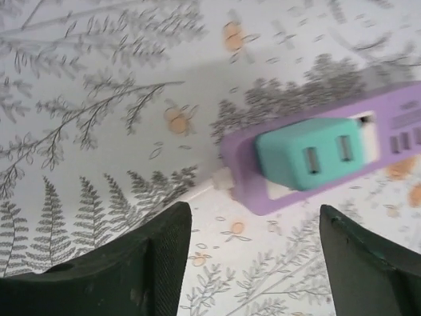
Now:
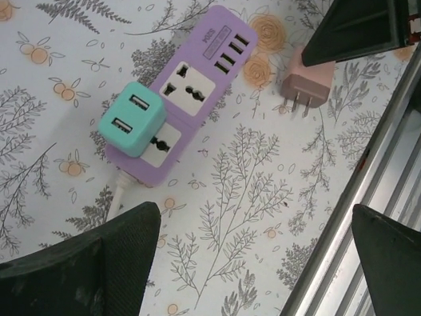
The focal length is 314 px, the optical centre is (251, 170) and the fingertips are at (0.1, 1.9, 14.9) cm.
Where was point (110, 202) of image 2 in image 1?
[186, 187]
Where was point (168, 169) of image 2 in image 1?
[279, 208]
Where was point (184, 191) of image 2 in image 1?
[259, 226]
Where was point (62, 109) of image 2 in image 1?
[217, 53]
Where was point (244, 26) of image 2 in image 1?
out of view
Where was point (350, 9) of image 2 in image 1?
out of view
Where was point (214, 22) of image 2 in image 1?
out of view
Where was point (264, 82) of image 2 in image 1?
[399, 176]
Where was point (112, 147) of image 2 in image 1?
[251, 148]
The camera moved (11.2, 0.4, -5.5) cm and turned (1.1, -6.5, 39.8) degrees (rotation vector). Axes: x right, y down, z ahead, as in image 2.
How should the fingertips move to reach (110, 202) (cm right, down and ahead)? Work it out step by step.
Match in image 1: (186, 187)
Lens distortion: small
With the camera's turn undone = (186, 187) rotated by (-1.1, 6.5, -39.8) degrees = (247, 218)
Parallax in x = 247 - 110 = 137 px
Pixels from centre = 247 - 251 = -4 px
Depth = (focal length × move right - pixels from centre × move ahead) / parallax = (314 × 11.2 - (-4) × (-5.5)) / 137 = (3516.8 - 22) / 137 = 3494.8 / 137 = 25.5 cm
Right of the camera = (x - centre x) × depth / focal length = (110 - 251) × 25.5 / 314 = -11.5 cm
Down from the camera = (y - centre y) × depth / focal length = (202 - 170) × 25.5 / 314 = 2.6 cm
From the fingertips = (right, down, depth) - fingertips = (-11.5, 2.6, 25.5) - (0.1, 1.9, 14.9) = (-11.6, 0.7, 10.6) cm
If I closed now, would that point be between the fingertips? no
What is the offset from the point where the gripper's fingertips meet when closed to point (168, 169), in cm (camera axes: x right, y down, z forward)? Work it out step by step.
Match in image 1: (279, 208)
Lens distortion: small
With the camera's turn undone = (279, 208) rotated by (-1.1, 6.5, -39.8) degrees = (333, 175)
Parallax in x = 333 - 168 = 165 px
Pixels from centre = 333 - 251 = 82 px
Depth = (focal length × move right - pixels from centre × move ahead) / parallax = (314 × 11.2 - 82 × (-5.5)) / 165 = (3516.8 - (-451)) / 165 = 3967.8 / 165 = 24.0 cm
Right of the camera = (x - centre x) × depth / focal length = (168 - 251) × 24.0 / 314 = -6.3 cm
Down from the camera = (y - centre y) × depth / focal length = (169 - 170) × 24.0 / 314 = -0.1 cm
From the fingertips = (right, down, depth) - fingertips = (-6.3, -0.1, 24.0) - (0.1, 1.9, 14.9) = (-6.4, -2.0, 9.1) cm
If I closed now, would that point be between the fingertips? no
